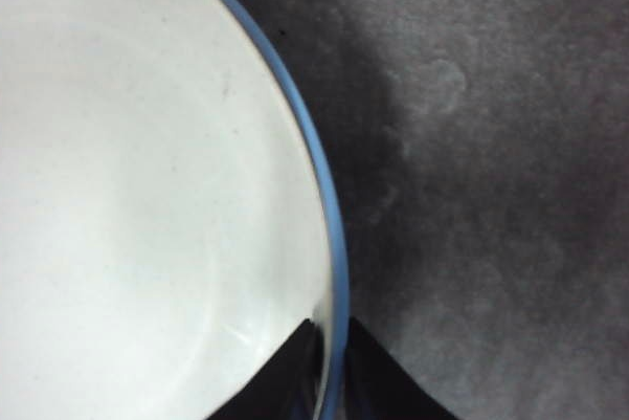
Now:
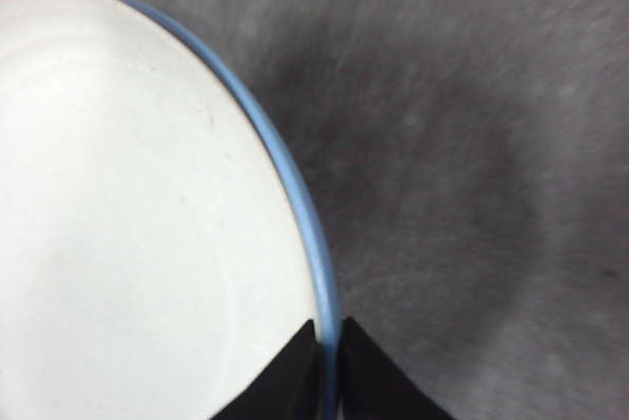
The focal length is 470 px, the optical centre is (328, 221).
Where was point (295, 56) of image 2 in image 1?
out of view
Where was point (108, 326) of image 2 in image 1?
out of view
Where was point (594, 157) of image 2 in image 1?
out of view
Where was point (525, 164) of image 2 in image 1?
out of view
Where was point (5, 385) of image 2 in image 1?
out of view
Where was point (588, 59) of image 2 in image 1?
out of view
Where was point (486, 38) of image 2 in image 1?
out of view
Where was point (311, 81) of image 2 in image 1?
out of view
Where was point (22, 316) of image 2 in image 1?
out of view
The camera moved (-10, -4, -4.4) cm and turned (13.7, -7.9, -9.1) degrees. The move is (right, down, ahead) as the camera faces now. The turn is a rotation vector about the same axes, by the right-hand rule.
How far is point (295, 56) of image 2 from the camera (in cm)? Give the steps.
Match in image 1: out of view, so can't triangulate
Estimated depth ~ 26.8 cm
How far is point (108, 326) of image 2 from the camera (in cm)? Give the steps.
Match in image 1: out of view, so can't triangulate
Estimated depth ~ 15.7 cm
